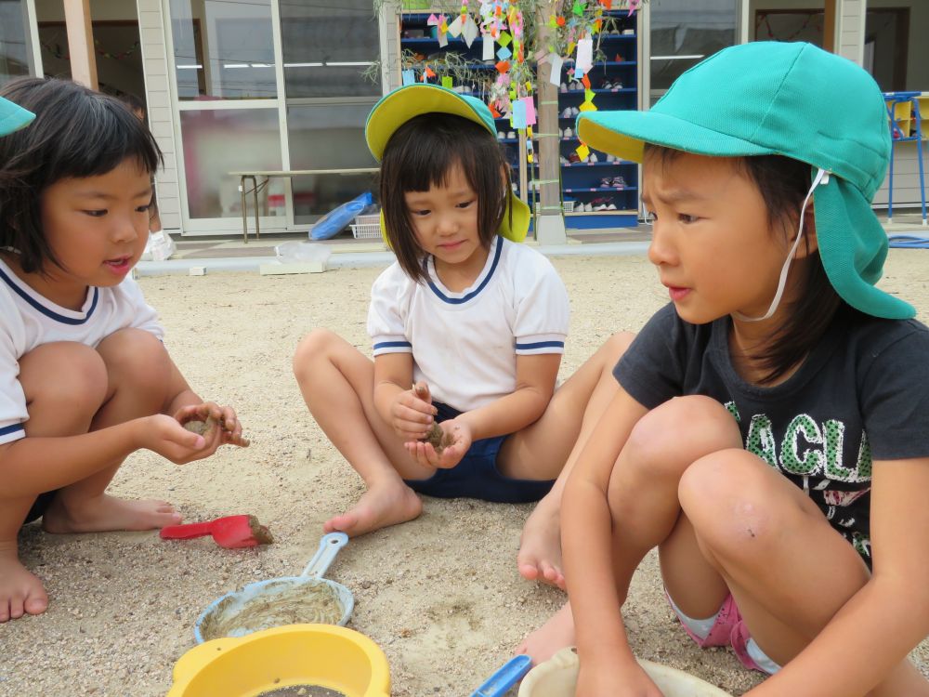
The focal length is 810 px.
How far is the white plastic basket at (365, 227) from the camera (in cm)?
653.1
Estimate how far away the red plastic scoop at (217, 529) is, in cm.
134.2
